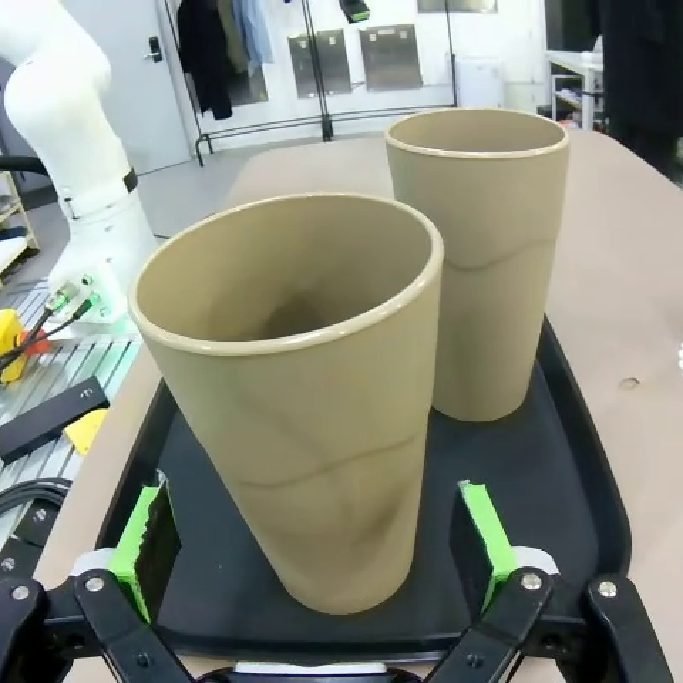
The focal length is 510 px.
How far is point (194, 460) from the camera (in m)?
0.30
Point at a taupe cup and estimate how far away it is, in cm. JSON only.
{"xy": [288, 313], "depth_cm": 19.2}
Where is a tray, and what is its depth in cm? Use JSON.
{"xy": [539, 458], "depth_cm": 25.3}
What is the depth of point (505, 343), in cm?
24.2
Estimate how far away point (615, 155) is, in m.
0.59
